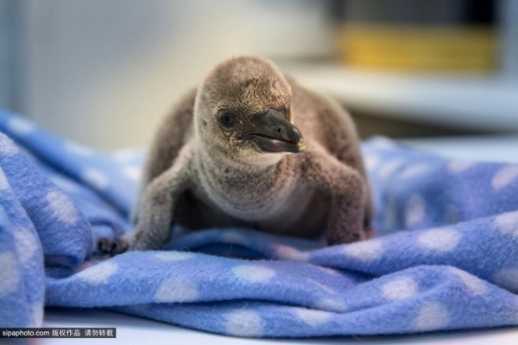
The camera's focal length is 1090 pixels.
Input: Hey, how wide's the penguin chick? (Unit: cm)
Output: 10.0 cm
